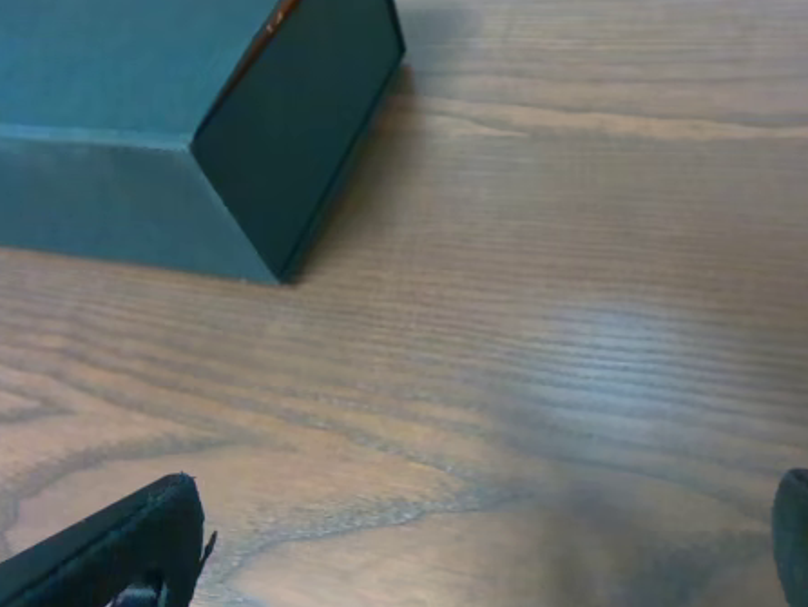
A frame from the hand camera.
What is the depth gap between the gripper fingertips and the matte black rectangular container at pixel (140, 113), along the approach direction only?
14.3 centimetres
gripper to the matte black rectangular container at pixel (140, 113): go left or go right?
left
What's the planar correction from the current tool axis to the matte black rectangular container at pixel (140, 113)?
left by 12.0 centimetres, up by 4.7 centimetres
